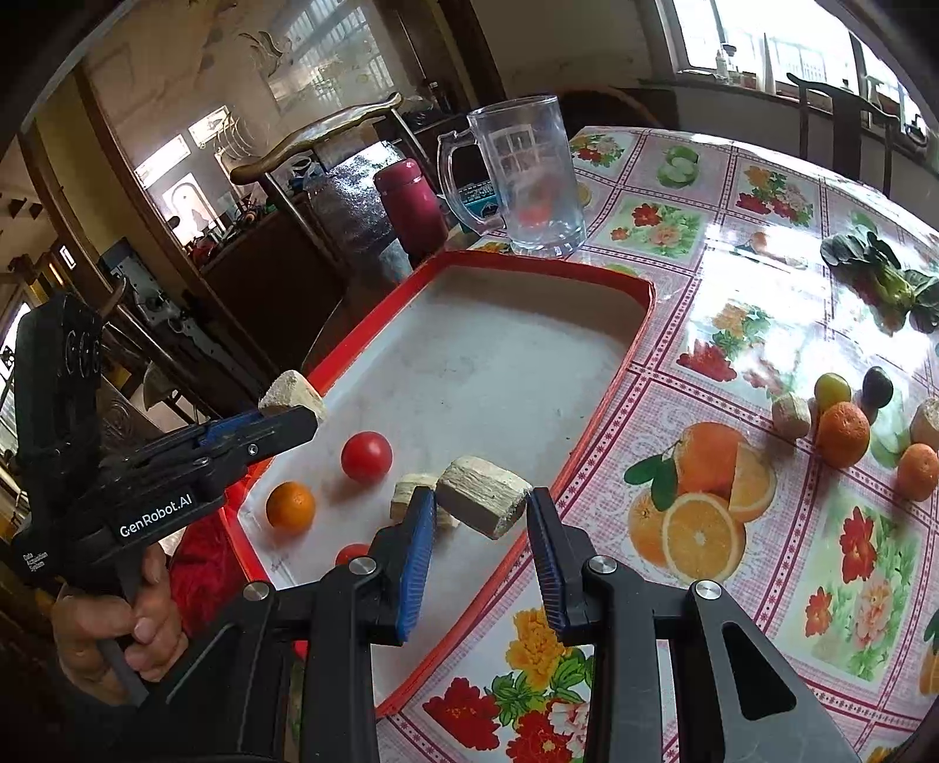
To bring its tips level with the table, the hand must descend 5.8 cm.
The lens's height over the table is 17.7 cm.
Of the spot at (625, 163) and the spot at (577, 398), the spot at (625, 163) is higher.
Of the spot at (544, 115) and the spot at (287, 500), the spot at (544, 115) is higher.
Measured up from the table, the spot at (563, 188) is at 6.1 cm.
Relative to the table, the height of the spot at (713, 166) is 4.1 cm.
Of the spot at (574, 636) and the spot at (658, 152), the spot at (574, 636) is higher.
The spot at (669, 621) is 8.8 cm above the table.
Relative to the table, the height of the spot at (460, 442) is 0.0 cm.
